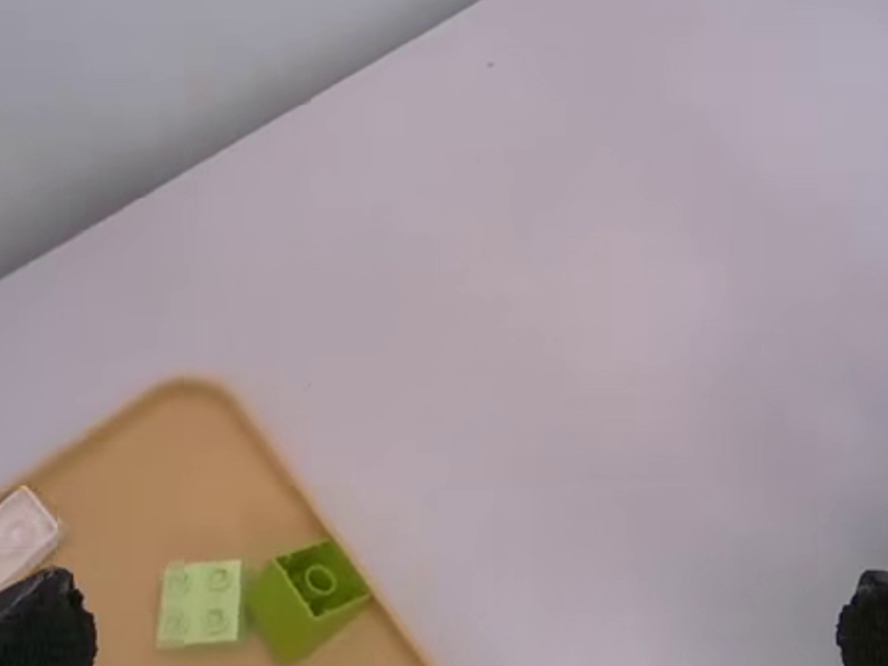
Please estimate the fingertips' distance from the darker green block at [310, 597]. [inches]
~9.1 in.

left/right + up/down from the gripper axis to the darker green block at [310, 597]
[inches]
Left by 2.3 in; down by 6.1 in.

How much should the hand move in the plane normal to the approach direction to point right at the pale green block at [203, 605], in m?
Left by 0.103 m; down by 0.164 m.

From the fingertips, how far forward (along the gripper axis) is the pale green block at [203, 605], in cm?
~16.2 cm.

